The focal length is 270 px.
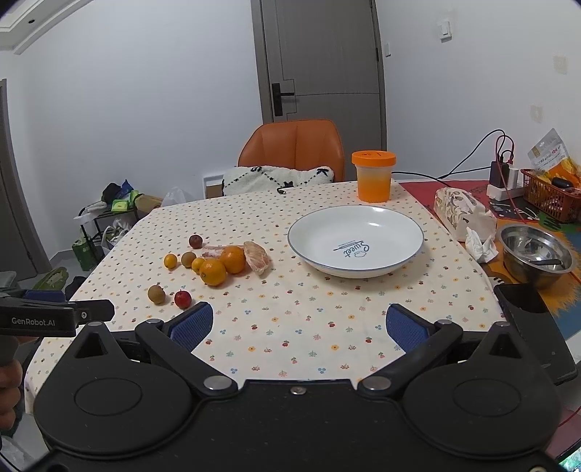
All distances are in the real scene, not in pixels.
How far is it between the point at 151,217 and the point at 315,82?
1.484 meters

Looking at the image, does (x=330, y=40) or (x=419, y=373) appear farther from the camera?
(x=330, y=40)

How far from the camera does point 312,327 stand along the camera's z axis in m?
0.291

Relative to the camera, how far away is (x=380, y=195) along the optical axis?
0.587 m

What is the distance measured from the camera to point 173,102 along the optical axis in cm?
159.0

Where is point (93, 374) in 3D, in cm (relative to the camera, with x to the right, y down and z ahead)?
(-5.1, 3.4, 4.7)

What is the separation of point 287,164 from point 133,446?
1.180m

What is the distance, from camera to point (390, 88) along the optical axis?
1.572m

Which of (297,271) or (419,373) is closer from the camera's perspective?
(419,373)

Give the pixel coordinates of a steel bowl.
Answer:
[537,254]

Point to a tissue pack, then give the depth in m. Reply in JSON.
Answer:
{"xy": [461, 207], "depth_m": 0.406}

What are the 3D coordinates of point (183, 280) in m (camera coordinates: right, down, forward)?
(-0.178, 0.063, 0.392)

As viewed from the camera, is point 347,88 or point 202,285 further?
point 347,88

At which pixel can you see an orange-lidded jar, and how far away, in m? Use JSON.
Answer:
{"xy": [374, 178], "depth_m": 0.567}

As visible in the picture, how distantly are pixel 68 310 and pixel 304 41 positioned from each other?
6.347ft

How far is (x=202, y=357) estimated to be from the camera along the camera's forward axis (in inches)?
10.29

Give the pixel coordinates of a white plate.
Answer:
[316,254]

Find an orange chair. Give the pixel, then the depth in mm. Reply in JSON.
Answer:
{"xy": [294, 145], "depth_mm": 1131}

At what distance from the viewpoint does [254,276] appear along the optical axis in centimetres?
38.9

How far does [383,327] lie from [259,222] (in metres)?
0.353

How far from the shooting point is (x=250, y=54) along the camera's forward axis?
59.11 inches

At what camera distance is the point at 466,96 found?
864mm
